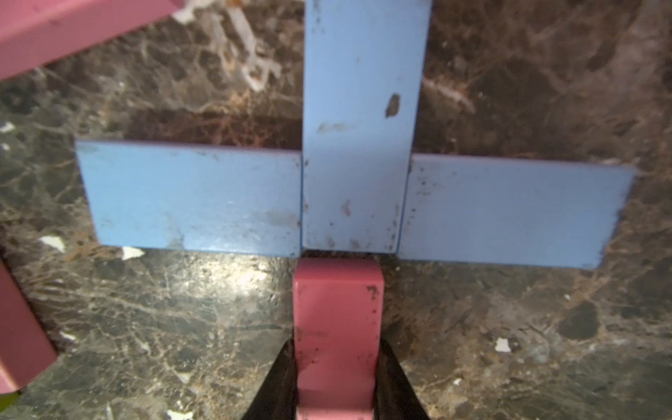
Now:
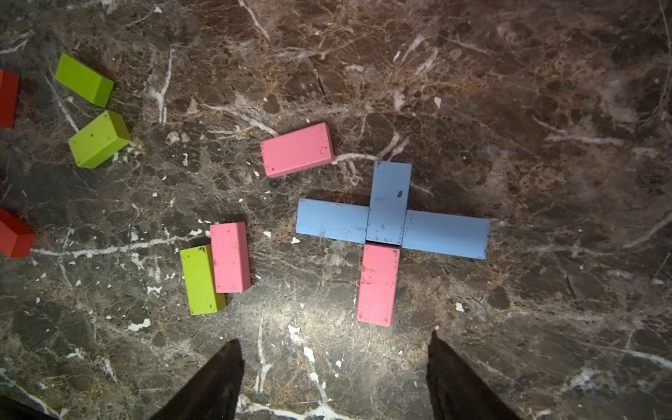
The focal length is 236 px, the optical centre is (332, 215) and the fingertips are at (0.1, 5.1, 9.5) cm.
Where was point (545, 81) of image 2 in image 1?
out of view
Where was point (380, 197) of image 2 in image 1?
[334, 121]
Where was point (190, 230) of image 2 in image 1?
out of view
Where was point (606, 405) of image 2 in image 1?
out of view
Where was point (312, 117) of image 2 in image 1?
out of view
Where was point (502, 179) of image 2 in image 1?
[655, 50]
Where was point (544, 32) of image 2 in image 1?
out of view
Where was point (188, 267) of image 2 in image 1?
out of view
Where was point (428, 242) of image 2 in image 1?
[463, 241]
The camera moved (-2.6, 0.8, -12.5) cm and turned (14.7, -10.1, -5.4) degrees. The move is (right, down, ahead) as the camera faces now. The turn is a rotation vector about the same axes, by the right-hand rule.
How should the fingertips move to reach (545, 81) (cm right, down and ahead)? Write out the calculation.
Match in image 1: out of view, so can't triangulate
Estimated depth: about 17.4 cm
Right of the camera: about 15.7 cm
Down from the camera: about -9.3 cm
From the fingertips = (right, down, depth) - fingertips = (15.7, -9.3, 17.4) - (0.1, 5.1, 9.5) = (15.6, -14.4, 7.9) cm
Between the fingers? no
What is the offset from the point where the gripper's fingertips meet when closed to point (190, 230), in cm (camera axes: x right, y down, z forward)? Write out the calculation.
Match in image 1: out of view, so can't triangulate
Estimated depth: about 24.0 cm
Right of the camera = (x - centre x) * depth / focal length = (190 - 332) * 24.0 / 236 = -14.4 cm
Down from the camera = (y - centre y) * depth / focal length = (230 - 215) * 24.0 / 236 = 1.5 cm
From the fingertips = (right, down, depth) - fingertips = (-14.4, 1.5, 24.0) - (0.1, 5.1, 9.5) = (-14.5, -3.6, 14.5) cm
Between the fingers? no
